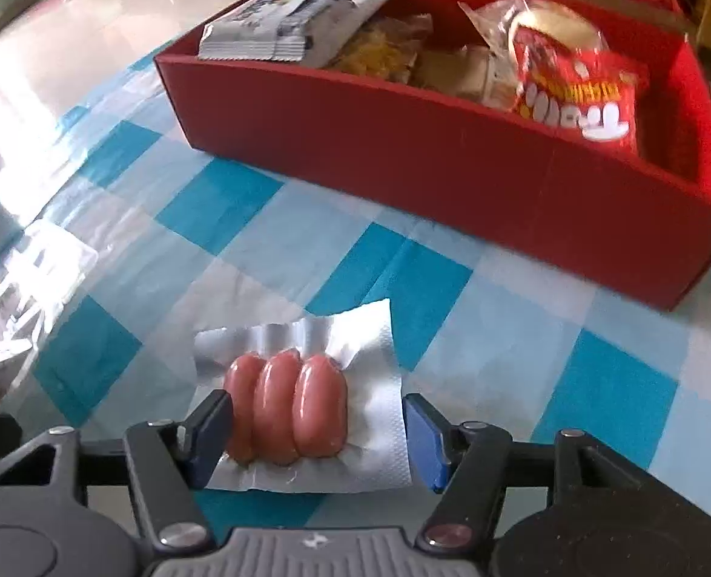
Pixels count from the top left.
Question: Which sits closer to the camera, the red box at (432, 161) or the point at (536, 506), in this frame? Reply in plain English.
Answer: Of the red box at (432, 161) and the point at (536, 506), the one in front from the camera's view is the point at (536, 506).

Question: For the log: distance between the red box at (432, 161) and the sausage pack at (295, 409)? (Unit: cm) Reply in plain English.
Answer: Straight-line distance, the red box at (432, 161) to the sausage pack at (295, 409): 11.2cm.

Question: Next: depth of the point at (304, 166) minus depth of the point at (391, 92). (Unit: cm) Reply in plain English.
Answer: Relative to the camera, the point at (304, 166) is deeper than the point at (391, 92) by 6.3cm.

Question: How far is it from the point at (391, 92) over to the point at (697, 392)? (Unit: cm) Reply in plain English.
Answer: The straight-line distance between the point at (391, 92) and the point at (697, 392) is 18.3cm.

